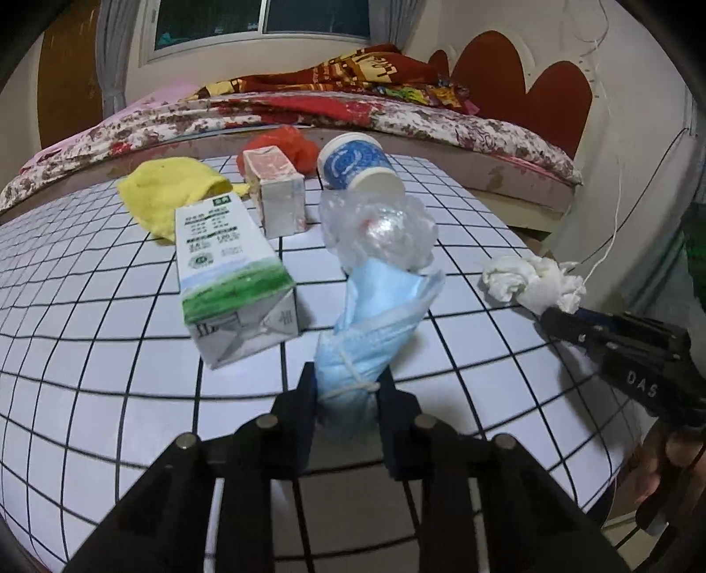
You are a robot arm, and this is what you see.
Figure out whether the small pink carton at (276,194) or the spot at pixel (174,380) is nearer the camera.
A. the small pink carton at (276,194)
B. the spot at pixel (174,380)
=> B. the spot at pixel (174,380)
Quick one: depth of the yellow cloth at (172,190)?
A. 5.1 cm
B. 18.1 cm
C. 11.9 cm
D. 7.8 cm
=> B. 18.1 cm
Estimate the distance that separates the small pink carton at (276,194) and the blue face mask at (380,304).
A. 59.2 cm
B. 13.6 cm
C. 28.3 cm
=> B. 13.6 cm
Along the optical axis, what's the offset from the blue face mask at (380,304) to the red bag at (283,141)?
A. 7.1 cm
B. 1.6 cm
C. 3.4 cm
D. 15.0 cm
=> D. 15.0 cm
